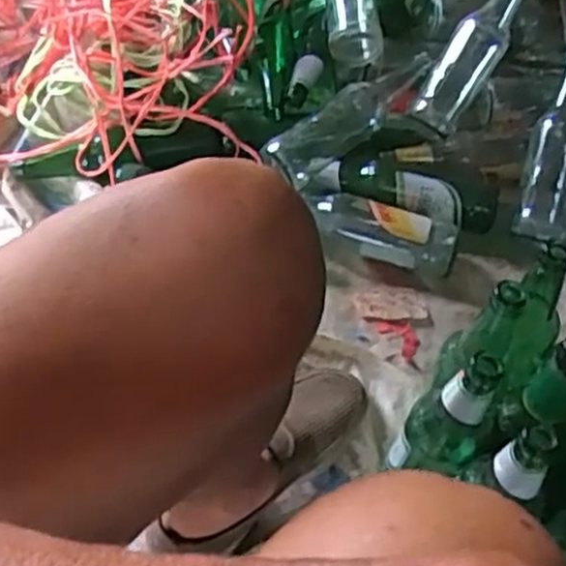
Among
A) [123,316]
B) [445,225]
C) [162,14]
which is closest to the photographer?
[123,316]

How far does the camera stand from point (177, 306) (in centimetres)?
30.2

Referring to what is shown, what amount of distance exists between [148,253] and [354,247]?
692 millimetres

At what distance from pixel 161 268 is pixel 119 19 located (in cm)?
86.0

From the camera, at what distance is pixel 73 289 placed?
303 millimetres

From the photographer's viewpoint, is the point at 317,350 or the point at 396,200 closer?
the point at 317,350

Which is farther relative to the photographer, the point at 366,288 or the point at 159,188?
the point at 366,288

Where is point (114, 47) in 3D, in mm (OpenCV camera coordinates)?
(-236, -329, 1046)

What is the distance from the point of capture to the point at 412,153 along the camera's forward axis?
1059 mm

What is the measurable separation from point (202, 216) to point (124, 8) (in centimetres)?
88.1

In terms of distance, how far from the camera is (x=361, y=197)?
100.7 cm

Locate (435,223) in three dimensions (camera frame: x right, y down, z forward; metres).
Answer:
(0.196, -0.076, 0.977)

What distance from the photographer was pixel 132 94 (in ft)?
3.317

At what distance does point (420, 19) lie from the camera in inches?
46.40

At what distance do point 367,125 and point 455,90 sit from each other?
0.138m

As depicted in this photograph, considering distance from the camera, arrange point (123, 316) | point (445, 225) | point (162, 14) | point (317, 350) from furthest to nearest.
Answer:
1. point (162, 14)
2. point (445, 225)
3. point (317, 350)
4. point (123, 316)

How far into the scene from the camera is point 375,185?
1.018 metres

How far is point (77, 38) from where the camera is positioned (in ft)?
3.560

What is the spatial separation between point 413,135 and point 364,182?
13.6 centimetres

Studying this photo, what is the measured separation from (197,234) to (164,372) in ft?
0.182

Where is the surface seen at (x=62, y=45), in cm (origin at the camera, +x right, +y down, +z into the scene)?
(-32.8, -35.3, 111.1)

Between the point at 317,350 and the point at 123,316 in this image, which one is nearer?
the point at 123,316

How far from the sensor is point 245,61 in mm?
1031
